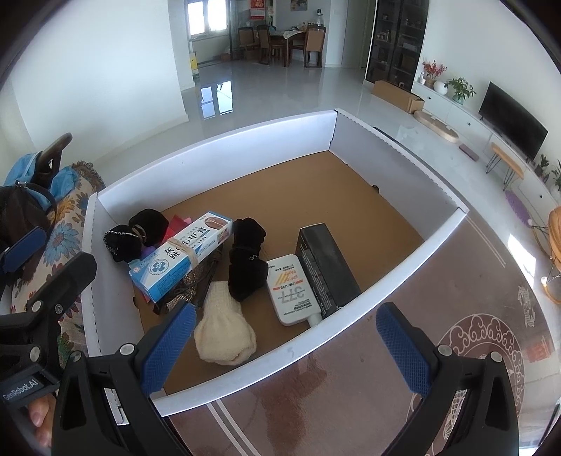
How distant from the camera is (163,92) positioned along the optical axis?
1264mm

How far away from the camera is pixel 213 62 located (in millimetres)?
3298

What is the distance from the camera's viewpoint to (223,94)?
81.57 inches

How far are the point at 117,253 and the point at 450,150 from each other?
2.514 m

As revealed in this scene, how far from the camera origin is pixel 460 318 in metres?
0.234

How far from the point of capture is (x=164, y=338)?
0.076 metres

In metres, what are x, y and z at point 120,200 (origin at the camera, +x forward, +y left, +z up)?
(0.273, 0.267, 0.065)

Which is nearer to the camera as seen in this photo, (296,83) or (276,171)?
(276,171)

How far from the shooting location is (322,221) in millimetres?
336

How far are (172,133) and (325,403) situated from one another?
203.4 centimetres

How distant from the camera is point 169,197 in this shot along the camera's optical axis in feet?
1.090

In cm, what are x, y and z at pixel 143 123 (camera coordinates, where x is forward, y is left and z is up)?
(135.8, 121.4, 100.7)

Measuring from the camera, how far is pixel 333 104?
191.4cm

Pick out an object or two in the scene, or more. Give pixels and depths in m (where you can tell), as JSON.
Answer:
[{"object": "black velvet pouch", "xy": [245, 260], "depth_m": 0.261}, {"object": "brown cardboard floor", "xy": [245, 196], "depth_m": 0.364}, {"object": "long black rectangular box", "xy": [328, 270], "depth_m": 0.226}, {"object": "cream knitted sock", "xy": [224, 333], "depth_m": 0.202}, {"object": "rubber band", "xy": [190, 256]}]

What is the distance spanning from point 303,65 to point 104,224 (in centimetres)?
438.4

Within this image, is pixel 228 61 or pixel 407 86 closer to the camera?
pixel 407 86

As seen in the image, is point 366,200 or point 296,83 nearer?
point 366,200

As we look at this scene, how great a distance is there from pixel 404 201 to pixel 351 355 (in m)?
0.265
